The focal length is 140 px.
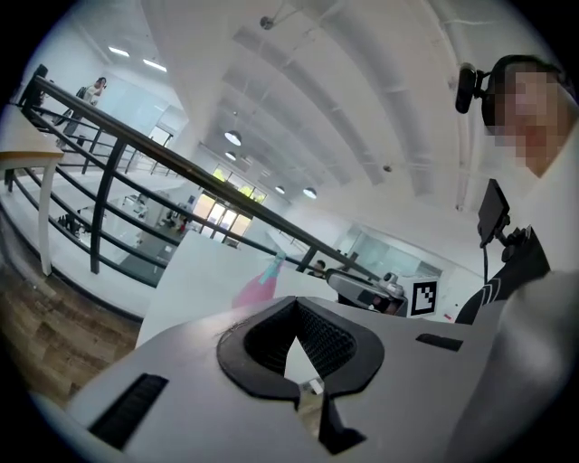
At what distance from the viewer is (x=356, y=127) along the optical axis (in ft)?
8.867

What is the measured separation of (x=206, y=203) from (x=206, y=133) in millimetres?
3182

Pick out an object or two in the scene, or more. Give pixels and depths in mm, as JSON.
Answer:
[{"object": "bottle", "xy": [259, 282], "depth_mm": 295}]

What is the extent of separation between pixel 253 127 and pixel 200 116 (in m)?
1.948

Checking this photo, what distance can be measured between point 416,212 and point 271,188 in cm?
622.9

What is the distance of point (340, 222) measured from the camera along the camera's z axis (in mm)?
5044

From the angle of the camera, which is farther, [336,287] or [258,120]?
[258,120]

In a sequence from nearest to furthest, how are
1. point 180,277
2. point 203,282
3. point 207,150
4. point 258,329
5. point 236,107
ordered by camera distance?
point 258,329 < point 180,277 < point 203,282 < point 236,107 < point 207,150

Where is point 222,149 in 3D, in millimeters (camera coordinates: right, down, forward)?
(-3269, -3755, 5415)

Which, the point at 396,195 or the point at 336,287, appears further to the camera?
the point at 396,195

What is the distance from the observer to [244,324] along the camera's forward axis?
64 millimetres

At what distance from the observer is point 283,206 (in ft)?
23.193

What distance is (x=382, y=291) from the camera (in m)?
0.192

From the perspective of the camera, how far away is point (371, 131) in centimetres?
254.9

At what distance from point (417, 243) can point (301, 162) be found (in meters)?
4.865

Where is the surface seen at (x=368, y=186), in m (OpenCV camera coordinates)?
(2.708, -1.551, 4.385)

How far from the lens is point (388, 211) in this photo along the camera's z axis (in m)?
3.644

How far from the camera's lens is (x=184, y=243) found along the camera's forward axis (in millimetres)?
424
